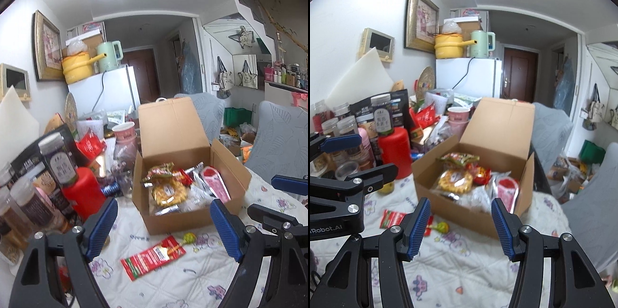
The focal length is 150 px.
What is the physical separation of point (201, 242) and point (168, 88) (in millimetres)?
3506

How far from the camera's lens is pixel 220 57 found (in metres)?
1.640

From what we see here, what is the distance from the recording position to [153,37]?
2415 millimetres

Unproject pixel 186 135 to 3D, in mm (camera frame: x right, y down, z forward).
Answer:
(111, -63, 489)

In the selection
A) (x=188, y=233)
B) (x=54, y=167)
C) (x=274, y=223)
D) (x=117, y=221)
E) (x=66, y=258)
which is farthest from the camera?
(x=117, y=221)

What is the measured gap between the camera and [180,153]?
18.50 inches

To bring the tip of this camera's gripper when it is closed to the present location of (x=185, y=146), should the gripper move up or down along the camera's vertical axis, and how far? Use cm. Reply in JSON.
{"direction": "up", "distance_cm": 6.7}

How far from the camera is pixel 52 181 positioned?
34.0cm

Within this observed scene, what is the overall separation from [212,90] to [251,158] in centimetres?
152.2

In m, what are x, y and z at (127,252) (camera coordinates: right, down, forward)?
(-0.064, 0.227, 0.280)

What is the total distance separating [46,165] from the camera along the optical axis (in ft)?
1.083

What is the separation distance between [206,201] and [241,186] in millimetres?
93

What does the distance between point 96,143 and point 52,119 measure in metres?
0.217

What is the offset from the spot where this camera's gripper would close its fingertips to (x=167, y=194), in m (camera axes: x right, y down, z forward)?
(0.025, 0.057, 0.209)

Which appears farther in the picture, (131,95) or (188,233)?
(131,95)

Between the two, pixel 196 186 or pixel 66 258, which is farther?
pixel 196 186

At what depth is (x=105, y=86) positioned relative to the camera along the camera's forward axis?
0.930 meters

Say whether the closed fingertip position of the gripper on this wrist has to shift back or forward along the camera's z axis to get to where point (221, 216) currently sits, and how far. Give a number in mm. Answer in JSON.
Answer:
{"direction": "back", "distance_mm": 44}

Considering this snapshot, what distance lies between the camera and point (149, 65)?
3.367m

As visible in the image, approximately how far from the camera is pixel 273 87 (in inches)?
42.56

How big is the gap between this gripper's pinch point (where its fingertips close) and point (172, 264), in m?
0.219

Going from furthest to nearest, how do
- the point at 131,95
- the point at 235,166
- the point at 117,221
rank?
the point at 131,95 → the point at 117,221 → the point at 235,166

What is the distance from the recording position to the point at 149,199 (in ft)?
1.376

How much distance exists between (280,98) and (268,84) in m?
0.232

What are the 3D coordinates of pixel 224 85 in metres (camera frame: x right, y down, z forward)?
(1.006, -1.007, 1.755)

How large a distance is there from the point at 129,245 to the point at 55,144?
28.2 cm

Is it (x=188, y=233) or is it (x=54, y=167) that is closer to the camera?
(x=54, y=167)
